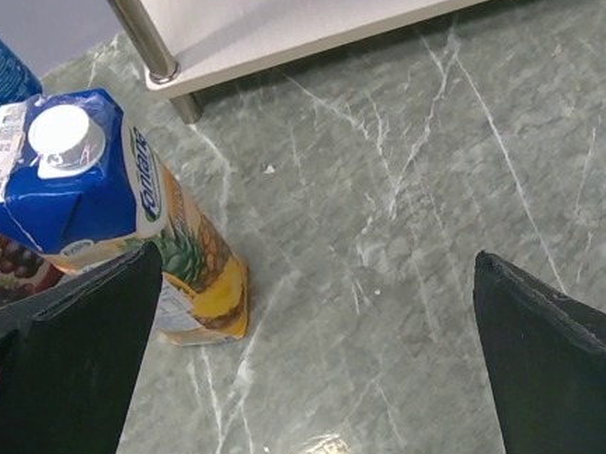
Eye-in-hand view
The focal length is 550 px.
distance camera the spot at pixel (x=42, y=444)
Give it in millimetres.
I'd estimate 97 mm.
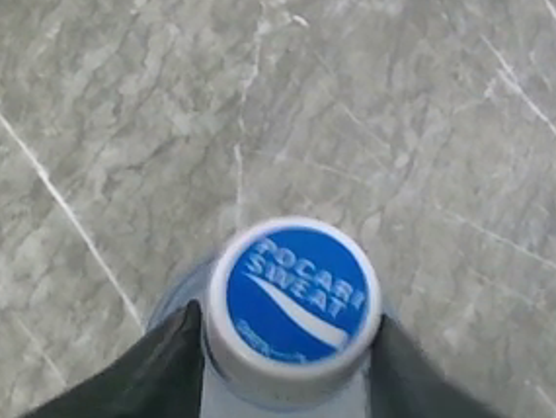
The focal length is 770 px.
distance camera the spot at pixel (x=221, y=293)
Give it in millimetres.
I'd estimate 127 mm.
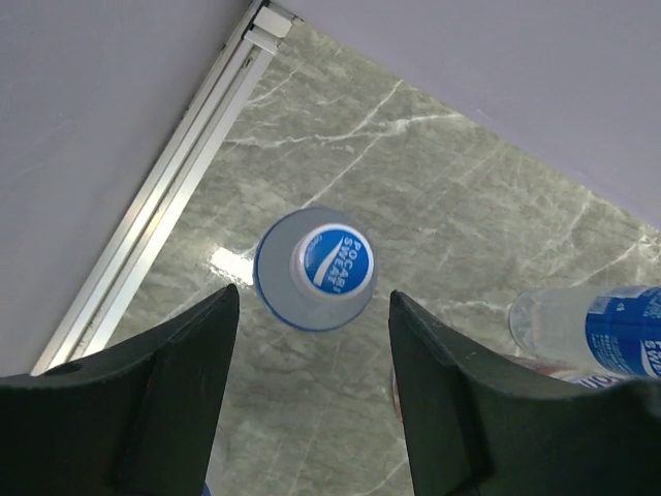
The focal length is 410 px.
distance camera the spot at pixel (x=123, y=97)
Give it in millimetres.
I'd estimate 279 mm.
